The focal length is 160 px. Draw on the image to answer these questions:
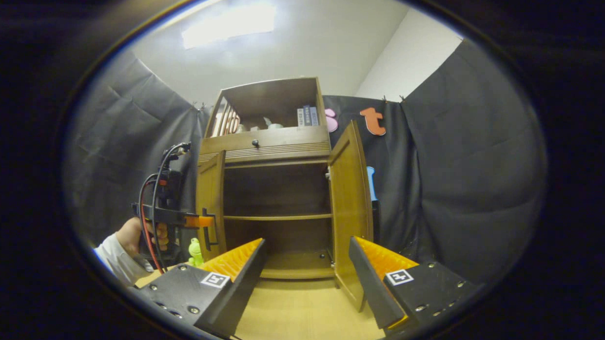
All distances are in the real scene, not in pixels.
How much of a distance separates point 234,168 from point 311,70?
2341 mm

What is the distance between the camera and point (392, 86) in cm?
144.4

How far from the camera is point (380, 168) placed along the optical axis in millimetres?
999

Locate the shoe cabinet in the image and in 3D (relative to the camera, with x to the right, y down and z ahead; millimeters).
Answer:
(266, 142), at (-138, -119, 584)

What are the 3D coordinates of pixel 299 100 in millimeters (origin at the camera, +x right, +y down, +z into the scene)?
(-22, -522, 940)

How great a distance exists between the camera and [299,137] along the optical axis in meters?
0.59

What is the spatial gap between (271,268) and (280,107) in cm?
108.8

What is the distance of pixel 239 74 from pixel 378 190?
8.099 ft

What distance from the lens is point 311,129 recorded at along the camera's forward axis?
23.91 inches

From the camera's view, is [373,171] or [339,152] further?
[373,171]

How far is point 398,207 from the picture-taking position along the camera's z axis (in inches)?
35.38

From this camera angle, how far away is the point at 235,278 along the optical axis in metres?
0.07

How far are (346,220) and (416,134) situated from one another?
1154mm

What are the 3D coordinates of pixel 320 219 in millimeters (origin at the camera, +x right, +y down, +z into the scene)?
(101, 329, 860)

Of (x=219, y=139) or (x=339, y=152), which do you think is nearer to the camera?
(x=339, y=152)

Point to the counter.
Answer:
(296, 313)

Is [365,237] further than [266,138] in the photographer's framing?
No

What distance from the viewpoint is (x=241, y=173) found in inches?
26.83

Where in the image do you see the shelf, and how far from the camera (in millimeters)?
(276,217), 534 millimeters

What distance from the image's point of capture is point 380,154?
103.7cm
